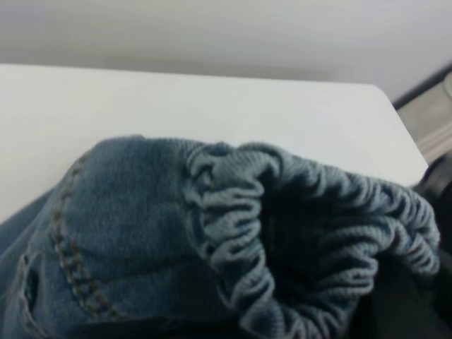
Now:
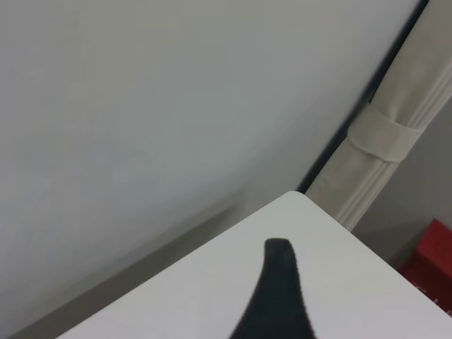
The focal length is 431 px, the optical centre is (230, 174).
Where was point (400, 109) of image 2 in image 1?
out of view
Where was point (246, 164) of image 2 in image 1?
[353, 35]
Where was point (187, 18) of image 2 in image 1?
out of view
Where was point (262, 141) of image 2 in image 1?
[378, 17]
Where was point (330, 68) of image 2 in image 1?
out of view
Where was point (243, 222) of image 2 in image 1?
[329, 86]
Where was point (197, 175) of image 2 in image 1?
[312, 14]
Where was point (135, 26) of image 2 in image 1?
out of view
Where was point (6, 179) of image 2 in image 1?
out of view
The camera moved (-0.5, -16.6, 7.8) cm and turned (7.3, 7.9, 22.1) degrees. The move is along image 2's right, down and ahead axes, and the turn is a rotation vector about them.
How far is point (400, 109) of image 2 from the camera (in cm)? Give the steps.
Same point in image 1: out of view, so can't triangulate
Estimated depth ≈ 91.7 cm
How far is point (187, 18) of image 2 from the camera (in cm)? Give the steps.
Same point in image 1: out of view, so can't triangulate
Estimated depth ≈ 35.5 cm
